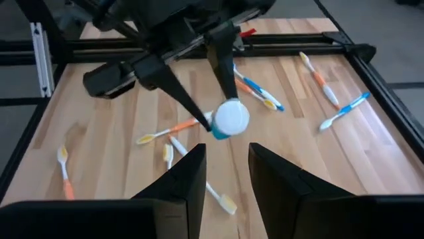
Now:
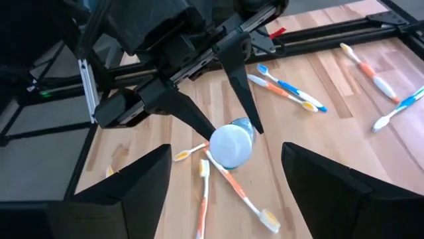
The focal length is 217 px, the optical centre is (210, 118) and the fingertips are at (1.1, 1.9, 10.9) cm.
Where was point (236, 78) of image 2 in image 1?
[225, 64]
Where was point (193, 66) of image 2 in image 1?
[184, 48]
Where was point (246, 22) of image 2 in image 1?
[235, 17]
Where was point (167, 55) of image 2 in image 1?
[167, 34]
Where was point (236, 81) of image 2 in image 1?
[225, 67]
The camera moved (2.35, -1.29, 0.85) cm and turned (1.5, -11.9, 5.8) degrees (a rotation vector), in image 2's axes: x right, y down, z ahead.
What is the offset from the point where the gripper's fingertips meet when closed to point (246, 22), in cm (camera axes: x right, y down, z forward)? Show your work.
In image 1: (235, 17)
Lens distortion: small
Without the rotation = (235, 17) rotated by (-1.5, 11.9, -5.8) degrees = (271, 15)
Disparity in x = 271 - 246 = 25 px
Pixels from centre = 271 - 210 = 61 px
Depth = (focal length · move right - pixels from centre · move ahead) / disparity = (217 · 2.35 - 61 · 0.85) / 25 = (509.95 - 51.85) / 25 = 458.1 / 25 = 18.3 cm
Right of the camera = (x - centre x) · depth / focal length = (246 - 210) · 18.3 / 217 = 3.0 cm
Down from the camera = (y - centre y) · depth / focal length = (22 - 118) · 18.3 / 217 = -8.1 cm
From the fingertips = (right, down, depth) - fingertips = (3.0, -8.1, 18.3) - (1.1, 1.9, 10.9) = (1.9, -10.0, 7.4) cm
Would the fingertips close on that exact spot? no
